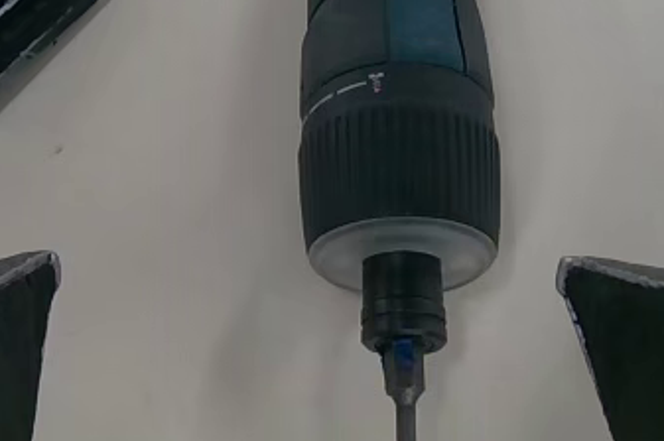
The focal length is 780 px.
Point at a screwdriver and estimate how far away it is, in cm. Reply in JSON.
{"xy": [397, 144], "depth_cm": 13.3}
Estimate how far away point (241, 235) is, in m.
0.157
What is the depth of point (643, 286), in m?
0.085
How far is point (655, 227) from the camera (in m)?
0.152
